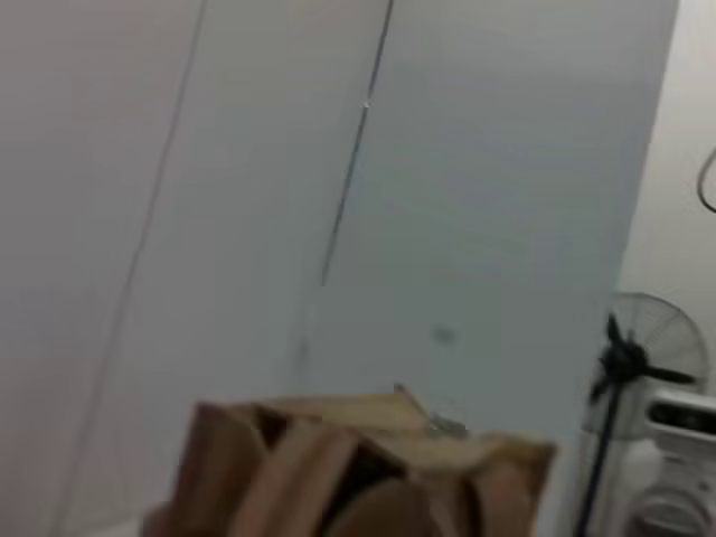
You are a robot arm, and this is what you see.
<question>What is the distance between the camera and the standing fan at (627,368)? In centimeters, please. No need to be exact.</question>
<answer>Approximately 247 centimeters.</answer>
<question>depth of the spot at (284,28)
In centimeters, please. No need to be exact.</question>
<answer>Approximately 81 centimeters.</answer>
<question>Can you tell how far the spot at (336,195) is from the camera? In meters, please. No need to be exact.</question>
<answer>Approximately 1.03 meters.</answer>
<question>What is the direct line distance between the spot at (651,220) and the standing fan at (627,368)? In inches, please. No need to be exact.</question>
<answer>Approximately 21 inches.</answer>
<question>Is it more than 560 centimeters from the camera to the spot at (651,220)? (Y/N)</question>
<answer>N.</answer>
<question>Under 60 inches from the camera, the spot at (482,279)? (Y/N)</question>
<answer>Y.</answer>
